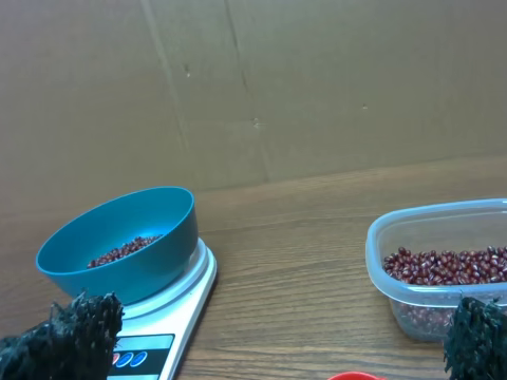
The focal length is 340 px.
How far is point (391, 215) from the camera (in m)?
0.33
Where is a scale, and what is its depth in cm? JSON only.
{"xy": [161, 318], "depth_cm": 34.4}
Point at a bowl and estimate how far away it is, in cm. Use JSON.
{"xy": [149, 212], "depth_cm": 45.0}
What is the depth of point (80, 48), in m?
0.60
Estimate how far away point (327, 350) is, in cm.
29.9
